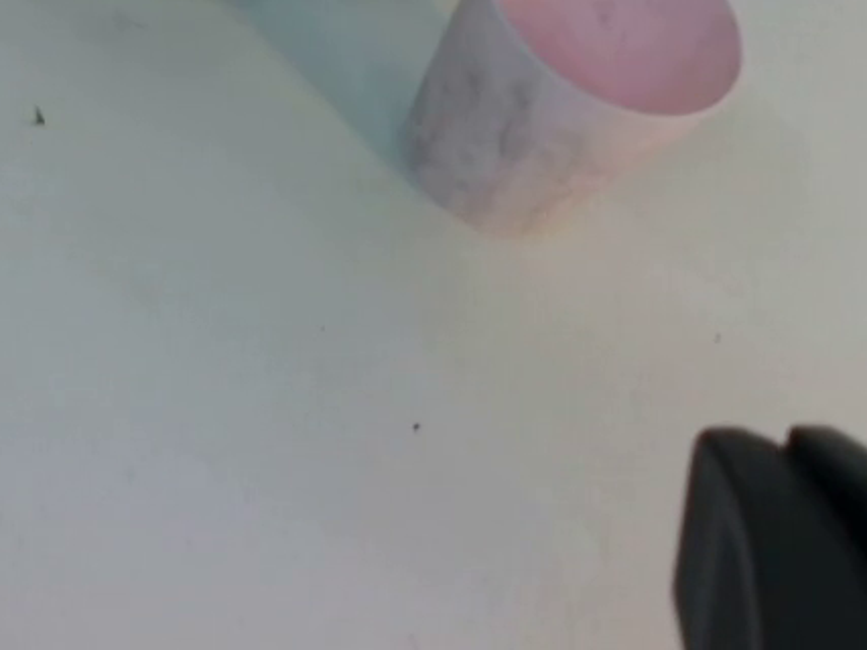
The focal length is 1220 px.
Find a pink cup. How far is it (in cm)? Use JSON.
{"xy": [591, 45], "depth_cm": 38.4}
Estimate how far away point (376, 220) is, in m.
0.378
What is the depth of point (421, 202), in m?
0.386
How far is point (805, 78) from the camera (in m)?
0.477
